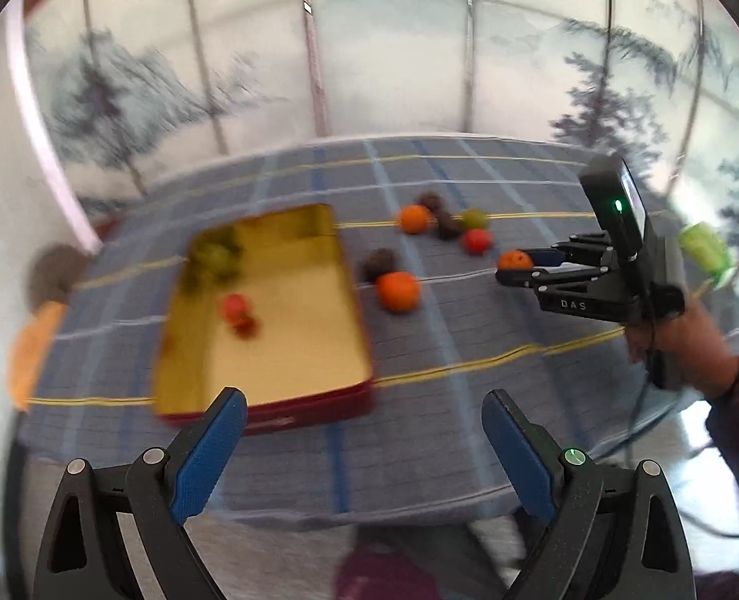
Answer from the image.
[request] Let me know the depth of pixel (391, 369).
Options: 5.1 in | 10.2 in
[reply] 10.2 in
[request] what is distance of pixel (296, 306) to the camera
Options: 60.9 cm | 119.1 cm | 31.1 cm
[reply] 31.1 cm
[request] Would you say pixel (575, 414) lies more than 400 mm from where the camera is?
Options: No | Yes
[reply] No
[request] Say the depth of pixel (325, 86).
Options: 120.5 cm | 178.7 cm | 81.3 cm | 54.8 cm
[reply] 81.3 cm
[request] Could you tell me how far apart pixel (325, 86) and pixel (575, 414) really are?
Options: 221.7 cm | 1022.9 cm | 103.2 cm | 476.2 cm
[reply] 103.2 cm
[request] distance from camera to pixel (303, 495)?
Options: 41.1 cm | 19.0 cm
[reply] 19.0 cm
